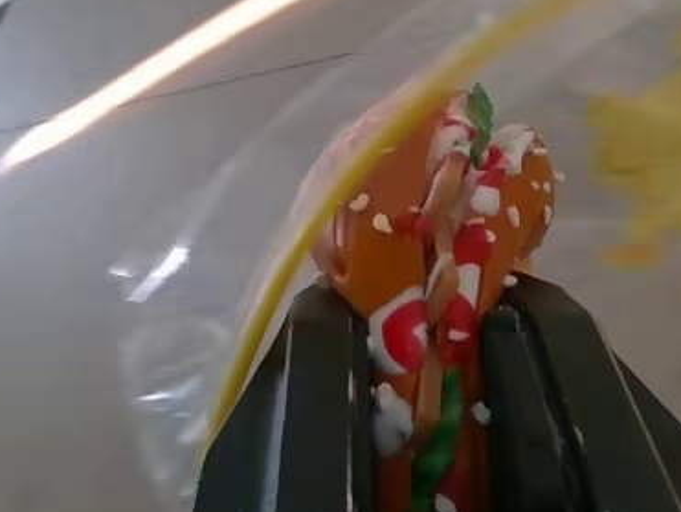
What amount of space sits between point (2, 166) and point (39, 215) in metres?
0.117

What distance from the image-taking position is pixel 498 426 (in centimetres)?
6.8

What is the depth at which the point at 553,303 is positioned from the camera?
80mm

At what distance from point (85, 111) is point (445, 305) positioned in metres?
0.456

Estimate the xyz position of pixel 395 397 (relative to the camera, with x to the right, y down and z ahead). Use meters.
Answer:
(0.005, 0.014, 0.071)

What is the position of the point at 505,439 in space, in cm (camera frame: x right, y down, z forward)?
(1.5, 1.6, 6.5)

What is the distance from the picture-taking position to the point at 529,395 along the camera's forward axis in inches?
2.67

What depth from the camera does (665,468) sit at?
0.211ft

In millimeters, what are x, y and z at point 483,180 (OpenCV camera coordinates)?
(18, -9, 89)

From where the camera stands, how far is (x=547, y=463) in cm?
6.3

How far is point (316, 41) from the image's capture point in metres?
0.330

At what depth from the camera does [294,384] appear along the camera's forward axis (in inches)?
2.72

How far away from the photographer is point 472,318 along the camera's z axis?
0.077 metres

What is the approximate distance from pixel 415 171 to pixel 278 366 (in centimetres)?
3.1

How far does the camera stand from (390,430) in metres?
0.070

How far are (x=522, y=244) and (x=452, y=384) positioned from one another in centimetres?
2.3

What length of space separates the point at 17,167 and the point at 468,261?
518 mm
